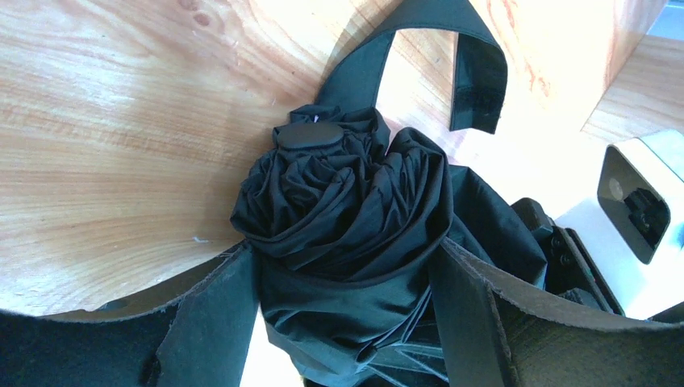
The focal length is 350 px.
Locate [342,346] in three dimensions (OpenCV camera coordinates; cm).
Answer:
(-0.2, 5.5, 12.7)

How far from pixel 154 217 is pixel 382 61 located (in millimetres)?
106

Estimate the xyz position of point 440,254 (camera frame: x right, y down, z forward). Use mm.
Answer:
(33, 21, 126)

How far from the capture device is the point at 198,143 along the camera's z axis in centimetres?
10.9

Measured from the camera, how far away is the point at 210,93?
105 mm

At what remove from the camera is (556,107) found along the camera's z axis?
0.40 meters

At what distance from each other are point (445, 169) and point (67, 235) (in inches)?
4.71

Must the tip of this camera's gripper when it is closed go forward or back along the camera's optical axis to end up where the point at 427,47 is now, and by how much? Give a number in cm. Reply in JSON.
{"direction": "forward", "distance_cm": 2.0}

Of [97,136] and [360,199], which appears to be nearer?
[97,136]

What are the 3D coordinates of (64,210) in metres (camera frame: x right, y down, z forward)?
(-0.075, 0.003, 0.091)

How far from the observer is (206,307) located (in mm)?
86

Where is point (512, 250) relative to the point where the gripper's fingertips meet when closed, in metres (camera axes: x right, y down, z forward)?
(0.077, 0.007, 0.011)

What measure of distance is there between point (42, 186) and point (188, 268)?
0.06 m

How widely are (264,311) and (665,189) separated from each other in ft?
0.50

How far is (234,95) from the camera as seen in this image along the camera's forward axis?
11.1 centimetres

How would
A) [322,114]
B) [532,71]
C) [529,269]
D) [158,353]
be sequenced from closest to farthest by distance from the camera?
[158,353] → [322,114] → [529,269] → [532,71]

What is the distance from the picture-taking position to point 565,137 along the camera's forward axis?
1.668ft

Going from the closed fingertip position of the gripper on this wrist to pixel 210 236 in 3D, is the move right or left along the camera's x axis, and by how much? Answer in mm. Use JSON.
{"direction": "left", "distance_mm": 50}

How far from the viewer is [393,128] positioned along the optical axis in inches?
7.14

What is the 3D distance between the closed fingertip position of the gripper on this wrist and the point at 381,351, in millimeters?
55

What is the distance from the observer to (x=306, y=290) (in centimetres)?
11.5

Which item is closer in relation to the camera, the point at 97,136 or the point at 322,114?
the point at 97,136

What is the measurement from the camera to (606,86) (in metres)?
0.55

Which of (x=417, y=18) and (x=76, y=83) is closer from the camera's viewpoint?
(x=76, y=83)

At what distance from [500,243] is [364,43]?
10.8 cm

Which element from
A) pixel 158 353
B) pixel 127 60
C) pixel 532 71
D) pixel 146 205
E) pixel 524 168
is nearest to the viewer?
pixel 158 353
